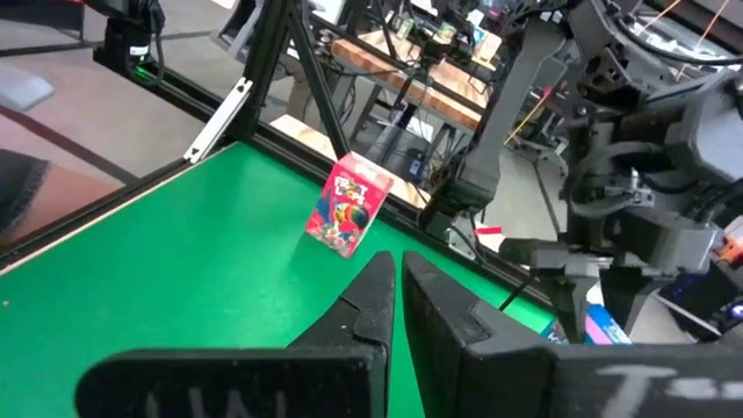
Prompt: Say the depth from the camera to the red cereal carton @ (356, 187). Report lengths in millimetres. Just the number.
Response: 473

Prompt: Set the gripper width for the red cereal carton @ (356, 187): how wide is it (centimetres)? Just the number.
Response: 7.5

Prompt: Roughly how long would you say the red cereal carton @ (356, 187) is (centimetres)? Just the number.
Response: 12.6

